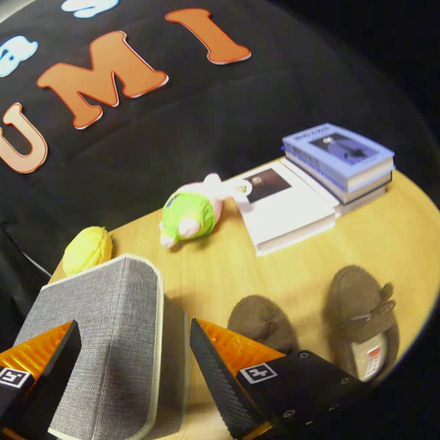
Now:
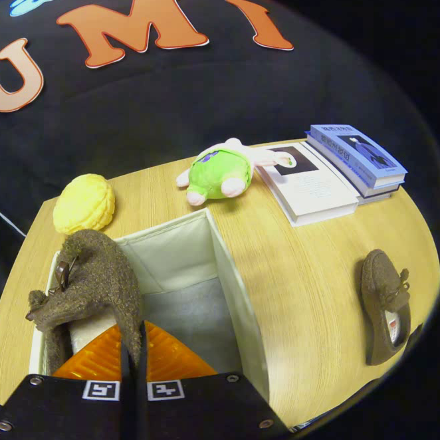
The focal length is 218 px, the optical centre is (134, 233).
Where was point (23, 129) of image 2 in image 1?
[42, 188]
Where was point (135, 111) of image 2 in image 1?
[127, 164]
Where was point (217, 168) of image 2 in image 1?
[176, 212]
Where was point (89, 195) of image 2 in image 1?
[86, 245]
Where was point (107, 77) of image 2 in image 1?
[95, 135]
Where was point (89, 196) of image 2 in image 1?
[86, 246]
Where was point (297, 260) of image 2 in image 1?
[257, 292]
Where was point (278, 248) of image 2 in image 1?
[239, 281]
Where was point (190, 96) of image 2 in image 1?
[170, 141]
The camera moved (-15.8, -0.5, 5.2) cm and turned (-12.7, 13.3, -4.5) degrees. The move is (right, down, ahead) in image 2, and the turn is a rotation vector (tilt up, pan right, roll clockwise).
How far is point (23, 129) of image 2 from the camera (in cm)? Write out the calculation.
Same point in image 1: (42, 188)
Lens distortion: too large to triangulate
Depth: about 64.1 cm
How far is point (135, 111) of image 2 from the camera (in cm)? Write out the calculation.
Same point in image 1: (127, 164)
Lens distortion: too large to triangulate
Depth: about 57.4 cm
